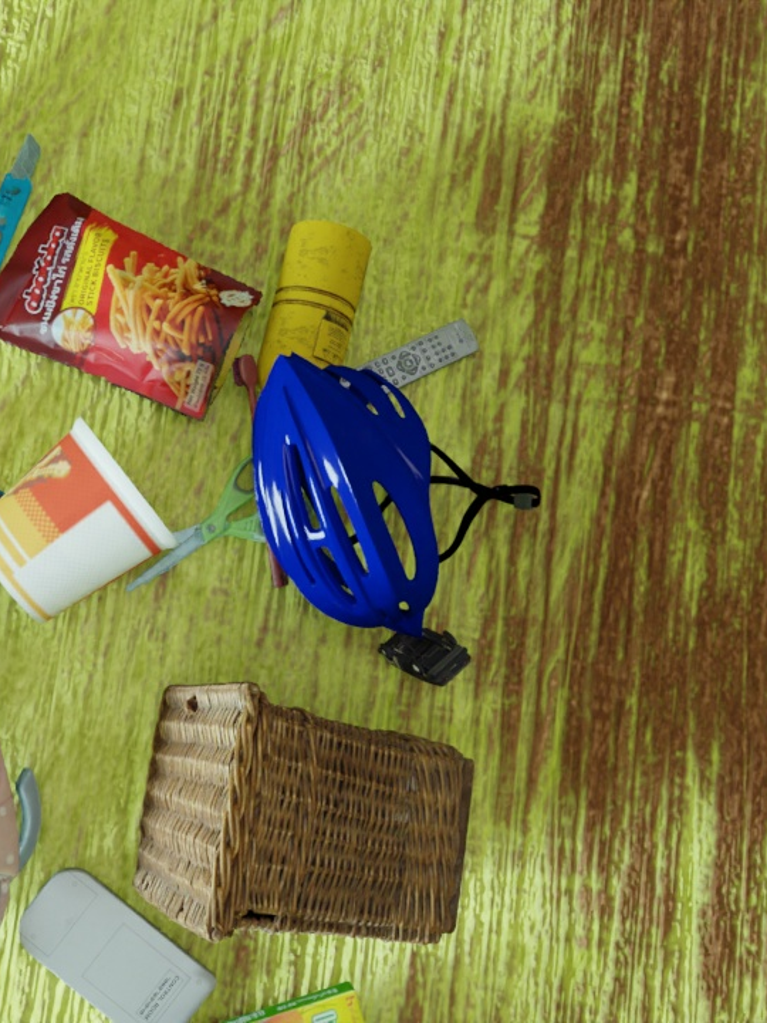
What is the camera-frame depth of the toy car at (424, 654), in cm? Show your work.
Edges: (379, 653), (469, 653)
Actual size parallel to the image plane: about 7.1 cm
Size in the image = 469 - 379 = 90 px
Focal length: about 1300 px
Depth = focal length * actual size / size in the image = 1300 * 7.1 / 90 = 102.6 cm
